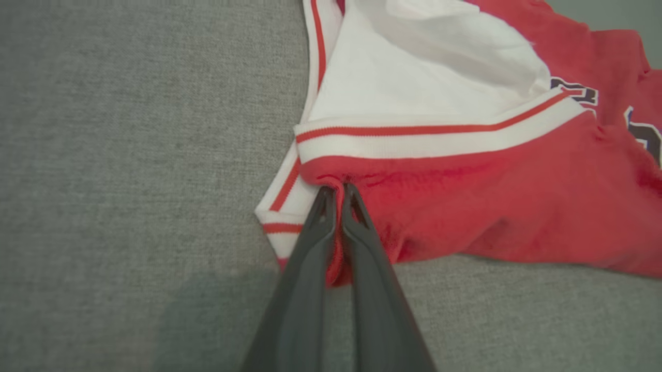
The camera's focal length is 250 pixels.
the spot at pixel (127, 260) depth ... 0.077 m
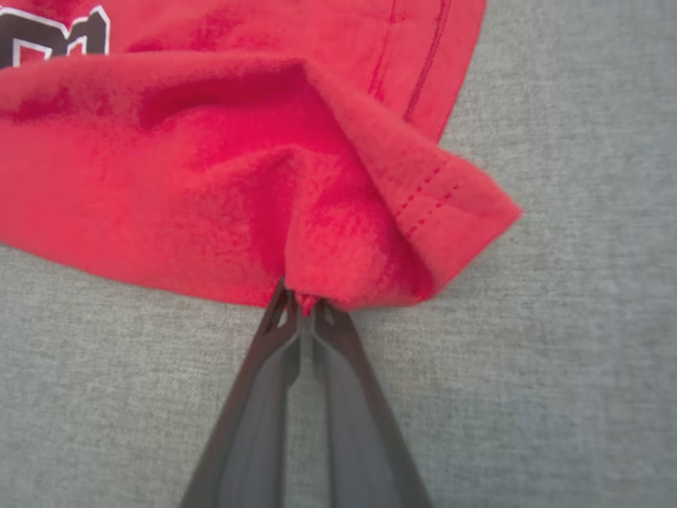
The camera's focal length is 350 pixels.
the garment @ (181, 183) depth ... 0.101 m
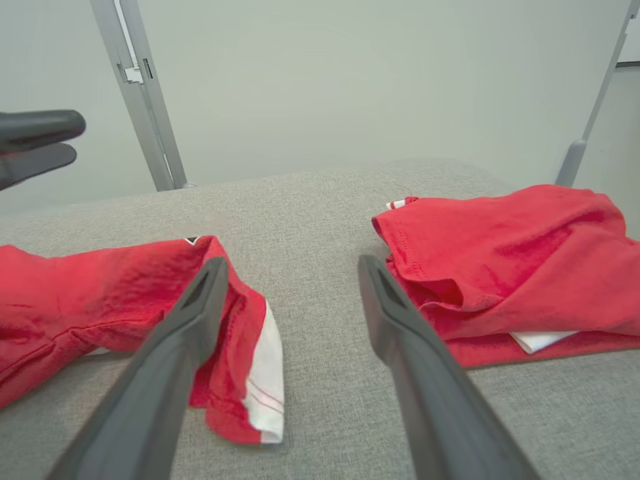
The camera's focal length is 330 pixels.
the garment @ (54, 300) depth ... 0.188 m
